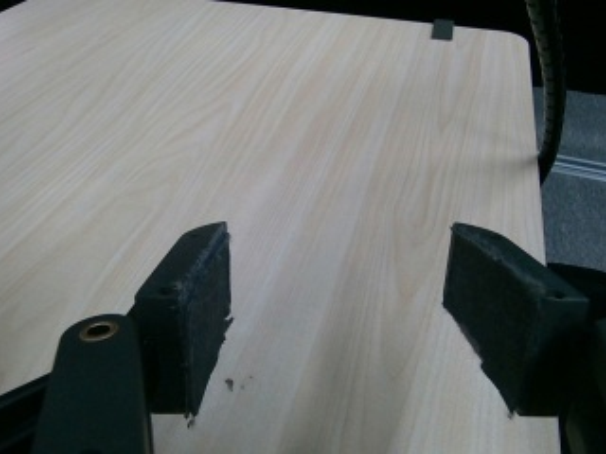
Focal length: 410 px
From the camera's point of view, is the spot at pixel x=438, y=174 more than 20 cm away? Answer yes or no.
Yes.
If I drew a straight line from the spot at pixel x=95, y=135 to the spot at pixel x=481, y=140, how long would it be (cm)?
29.1 cm.
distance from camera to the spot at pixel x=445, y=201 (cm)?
25.9 cm.
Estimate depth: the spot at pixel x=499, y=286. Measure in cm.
8.2 cm.
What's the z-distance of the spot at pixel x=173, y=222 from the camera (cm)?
25.0 cm.
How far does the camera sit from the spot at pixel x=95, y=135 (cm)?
31.4 cm.
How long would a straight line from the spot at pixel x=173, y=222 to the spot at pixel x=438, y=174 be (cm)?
17.5 cm.
